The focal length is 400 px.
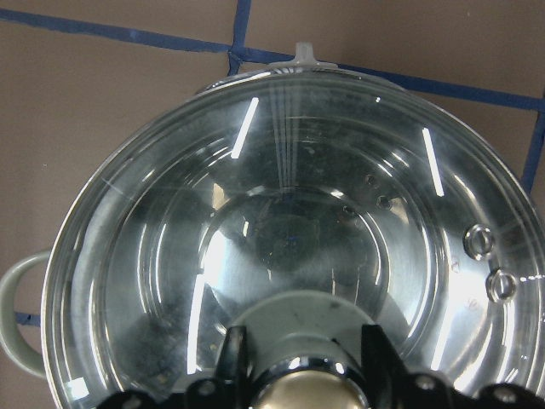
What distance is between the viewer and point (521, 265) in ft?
0.611

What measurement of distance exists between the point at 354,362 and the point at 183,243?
0.545 feet

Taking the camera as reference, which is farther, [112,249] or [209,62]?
[209,62]

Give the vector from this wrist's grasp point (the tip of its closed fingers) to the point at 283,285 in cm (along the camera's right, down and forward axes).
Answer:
(-0.5, 0.2, 13.2)

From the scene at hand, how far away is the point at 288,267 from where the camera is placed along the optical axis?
0.947ft

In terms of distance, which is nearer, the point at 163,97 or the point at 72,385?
the point at 72,385

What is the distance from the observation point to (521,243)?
0.182 meters

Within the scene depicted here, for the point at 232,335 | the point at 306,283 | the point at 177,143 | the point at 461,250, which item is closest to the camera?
the point at 232,335

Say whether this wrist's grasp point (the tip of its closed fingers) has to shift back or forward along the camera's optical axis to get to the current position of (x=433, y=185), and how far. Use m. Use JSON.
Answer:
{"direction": "forward", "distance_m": 0.039}

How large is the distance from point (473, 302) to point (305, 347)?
4.61 inches

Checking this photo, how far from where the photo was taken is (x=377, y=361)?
0.432 ft

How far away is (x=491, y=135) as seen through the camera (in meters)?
0.307

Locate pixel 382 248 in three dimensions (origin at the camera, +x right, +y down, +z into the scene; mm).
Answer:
(76, 31, 279)

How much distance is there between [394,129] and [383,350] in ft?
0.327

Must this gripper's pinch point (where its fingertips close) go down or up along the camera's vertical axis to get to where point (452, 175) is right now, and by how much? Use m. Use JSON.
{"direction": "up", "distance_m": 0.071}

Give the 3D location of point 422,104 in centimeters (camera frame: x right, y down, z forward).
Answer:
(6.5, -4.4, 17.2)

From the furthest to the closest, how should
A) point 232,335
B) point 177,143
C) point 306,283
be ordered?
point 306,283, point 177,143, point 232,335

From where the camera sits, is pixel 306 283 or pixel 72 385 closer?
pixel 72 385

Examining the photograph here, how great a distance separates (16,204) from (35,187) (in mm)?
21

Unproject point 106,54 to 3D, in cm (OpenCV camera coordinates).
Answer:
(-12.7, -11.3, 29.8)

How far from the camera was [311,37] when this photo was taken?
29.6cm

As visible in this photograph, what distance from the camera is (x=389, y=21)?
0.295m

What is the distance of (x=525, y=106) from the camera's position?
30.3 centimetres

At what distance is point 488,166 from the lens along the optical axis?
0.177 m

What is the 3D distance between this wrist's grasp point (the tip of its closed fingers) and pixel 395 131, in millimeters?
104

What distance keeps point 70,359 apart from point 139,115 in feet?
0.607

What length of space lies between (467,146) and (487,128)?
0.156 m
